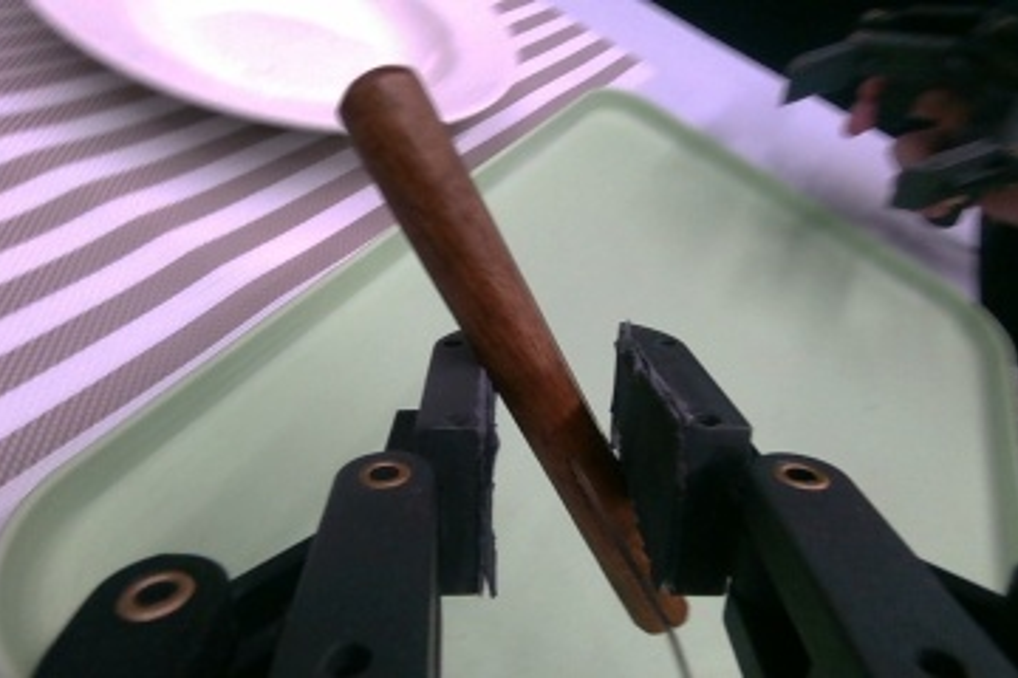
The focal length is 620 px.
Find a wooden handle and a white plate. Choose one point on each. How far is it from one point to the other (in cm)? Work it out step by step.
Wooden handle: at (388, 120), depth ~ 8.0 cm
White plate: at (261, 60), depth ~ 28.2 cm
Offset across the image ~ 13.9 cm
Depth offset = 28.2 - 8.0 = 20.2 cm
Straight-line distance = sqrt(offset across the image**2 + depth offset**2) = sqrt(13.9**2 + 20.2**2) = 24.5 cm
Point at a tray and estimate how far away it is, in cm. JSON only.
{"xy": [660, 238], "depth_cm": 30.3}
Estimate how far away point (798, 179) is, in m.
0.400
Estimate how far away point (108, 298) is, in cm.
19.0
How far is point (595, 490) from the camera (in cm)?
9.4
